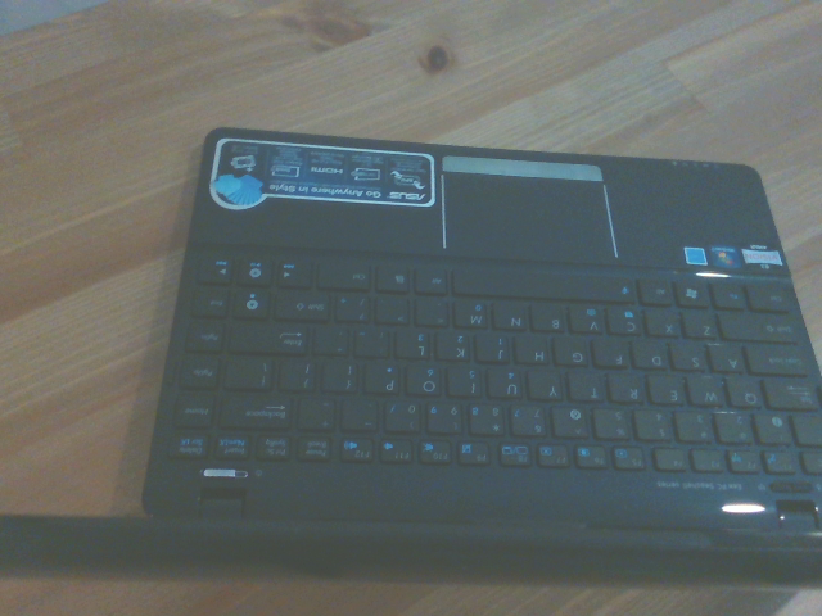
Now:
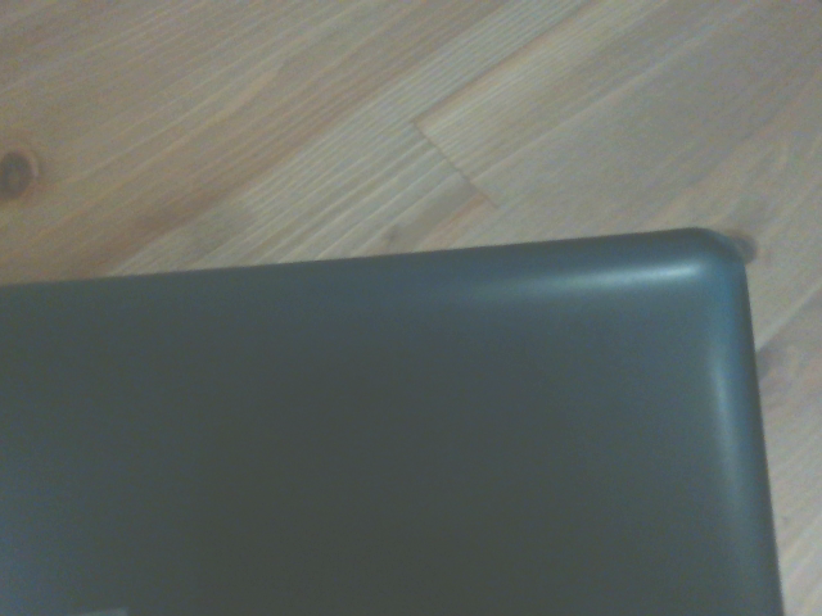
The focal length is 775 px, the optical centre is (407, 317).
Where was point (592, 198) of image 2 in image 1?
[769, 117]
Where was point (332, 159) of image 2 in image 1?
[613, 74]
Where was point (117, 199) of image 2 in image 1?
[493, 78]
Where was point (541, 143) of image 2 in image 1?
[739, 83]
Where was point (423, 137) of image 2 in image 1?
[667, 70]
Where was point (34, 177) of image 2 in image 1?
[448, 61]
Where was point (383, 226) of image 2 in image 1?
[642, 113]
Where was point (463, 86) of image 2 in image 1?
[692, 47]
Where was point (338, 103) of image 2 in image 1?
[617, 46]
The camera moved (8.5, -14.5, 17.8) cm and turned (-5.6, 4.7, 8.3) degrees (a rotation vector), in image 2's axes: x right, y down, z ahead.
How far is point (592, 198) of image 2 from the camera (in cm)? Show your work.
In image 1: (769, 117)
Lens distortion: small
Without the rotation = (769, 117) rotated by (5.6, -4.7, -8.3) degrees = (667, -4)
Parallax in y = -4 − 198 = -202 px
Pixels from centre = -4 − 317 = -321 px
Depth = (focal length × move down − pixels from centre × move ahead) / parallax = (775 × (-14.5) − (-321) × 17.8) / (-202) = (-11237.5 − (-5713.8)) / (-202) = -5523.7 / (-202) = 27.3 cm
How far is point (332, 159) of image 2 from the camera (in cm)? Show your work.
In image 1: (613, 74)
Lens distortion: small
Without the rotation = (613, 74) rotated by (5.6, -4.7, -8.3) degrees = (510, -31)
Parallax in y = -31 − 159 = -190 px
Pixels from centre = -31 − 317 = -348 px
Depth = (focal length × move down − pixels from centre × move ahead) / parallax = (775 × (-14.5) − (-348) × 17.8) / (-190) = (-11237.5 − (-6194.4)) / (-190) = -5043.1 / (-190) = 26.5 cm
